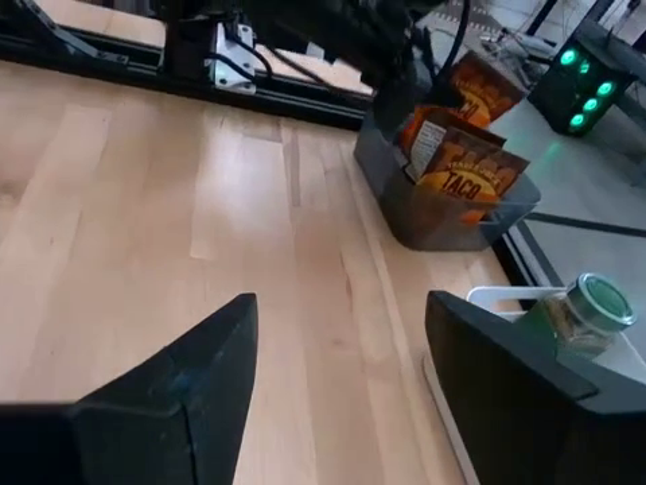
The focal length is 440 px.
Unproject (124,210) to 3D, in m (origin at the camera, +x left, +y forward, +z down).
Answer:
(0.177, 0.373, -0.028)

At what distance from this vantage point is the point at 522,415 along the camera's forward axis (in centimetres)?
6.9

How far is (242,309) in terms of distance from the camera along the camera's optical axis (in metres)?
0.092

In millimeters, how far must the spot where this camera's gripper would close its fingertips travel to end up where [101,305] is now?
261

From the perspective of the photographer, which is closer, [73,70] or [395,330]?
[395,330]

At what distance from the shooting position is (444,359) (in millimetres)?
96

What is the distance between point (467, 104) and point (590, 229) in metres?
2.299

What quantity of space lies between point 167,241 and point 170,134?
0.159 metres

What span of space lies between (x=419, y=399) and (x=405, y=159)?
0.232 m

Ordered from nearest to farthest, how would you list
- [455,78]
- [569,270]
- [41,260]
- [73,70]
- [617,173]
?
[41,260], [455,78], [73,70], [569,270], [617,173]

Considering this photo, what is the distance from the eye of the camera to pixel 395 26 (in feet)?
1.254

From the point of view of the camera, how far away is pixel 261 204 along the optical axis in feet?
1.437

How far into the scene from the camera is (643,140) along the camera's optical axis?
10.727ft

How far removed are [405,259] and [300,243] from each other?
0.367 ft

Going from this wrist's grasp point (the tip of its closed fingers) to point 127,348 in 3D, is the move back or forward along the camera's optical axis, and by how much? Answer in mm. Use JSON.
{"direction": "forward", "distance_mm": 184}

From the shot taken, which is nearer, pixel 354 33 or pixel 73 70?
pixel 354 33

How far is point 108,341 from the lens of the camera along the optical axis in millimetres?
292

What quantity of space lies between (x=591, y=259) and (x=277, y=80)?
2.109 m

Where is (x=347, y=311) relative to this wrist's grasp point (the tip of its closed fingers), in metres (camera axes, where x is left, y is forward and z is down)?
(-0.018, 0.271, 0.042)

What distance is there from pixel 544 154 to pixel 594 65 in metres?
0.757

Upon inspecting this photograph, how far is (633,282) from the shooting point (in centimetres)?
214.6

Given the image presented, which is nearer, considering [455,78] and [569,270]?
[455,78]

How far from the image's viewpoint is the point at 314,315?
36.5cm

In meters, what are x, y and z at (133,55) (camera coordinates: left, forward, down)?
(0.241, 0.533, -0.238)

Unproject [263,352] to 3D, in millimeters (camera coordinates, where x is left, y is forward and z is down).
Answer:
(46, 328, 83)

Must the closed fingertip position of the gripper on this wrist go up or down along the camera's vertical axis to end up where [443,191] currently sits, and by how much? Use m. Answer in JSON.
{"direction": "up", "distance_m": 0.066}

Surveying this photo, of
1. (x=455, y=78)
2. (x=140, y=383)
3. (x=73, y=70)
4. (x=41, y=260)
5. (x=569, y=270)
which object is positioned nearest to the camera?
(x=140, y=383)
